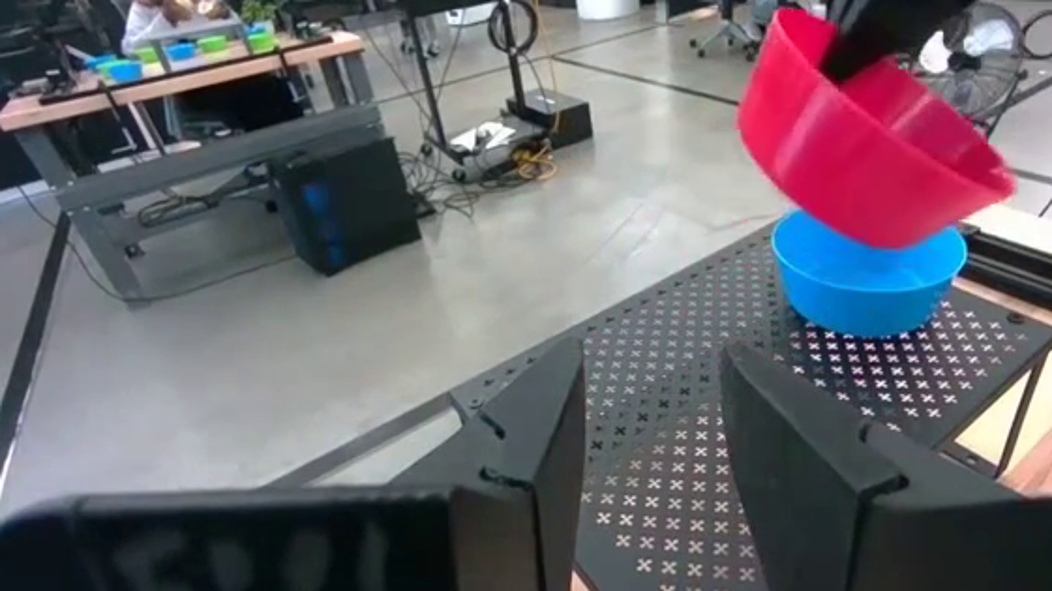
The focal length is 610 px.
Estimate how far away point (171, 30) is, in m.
2.530
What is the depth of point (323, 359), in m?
2.075
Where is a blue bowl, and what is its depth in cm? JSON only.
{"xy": [867, 291], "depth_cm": 35.8}
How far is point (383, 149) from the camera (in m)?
2.502
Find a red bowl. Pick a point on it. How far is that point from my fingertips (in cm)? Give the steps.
Where the fingertips would meet: pixel (660, 369), depth ~ 11.0 cm
Red bowl: pixel (863, 145), depth ~ 20.1 cm
Ahead = object depth - fingertip depth = 20.1 - 11.0 = 9.1 cm
Right of the fingertips ~ 7.6 cm
Down from the fingertips ~ -5.8 cm
Total distance = sqrt(ahead**2 + right**2 + down**2) = sqrt(9.1**2 + 7.6**2 + (-5.8)**2) = 13.2 cm
